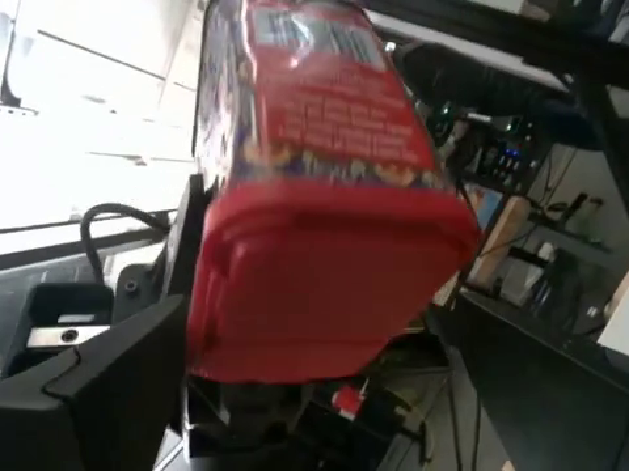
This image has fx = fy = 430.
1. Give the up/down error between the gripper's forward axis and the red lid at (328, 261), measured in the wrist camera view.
28 millimeters up
